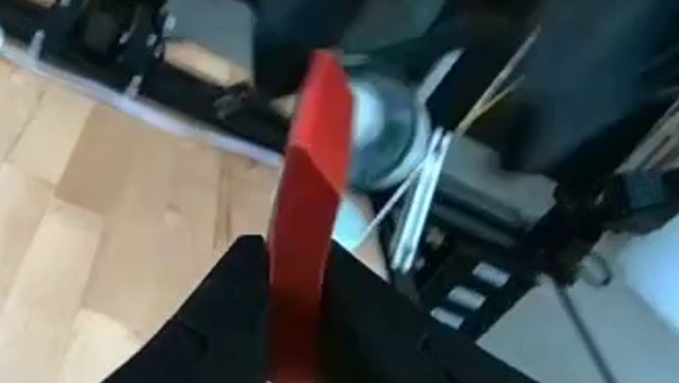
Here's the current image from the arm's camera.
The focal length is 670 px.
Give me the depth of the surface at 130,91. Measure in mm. 673
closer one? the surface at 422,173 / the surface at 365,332 surface at 365,332
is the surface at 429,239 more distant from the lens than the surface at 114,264 Yes
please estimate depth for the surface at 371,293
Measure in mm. 86
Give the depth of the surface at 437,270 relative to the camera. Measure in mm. 867
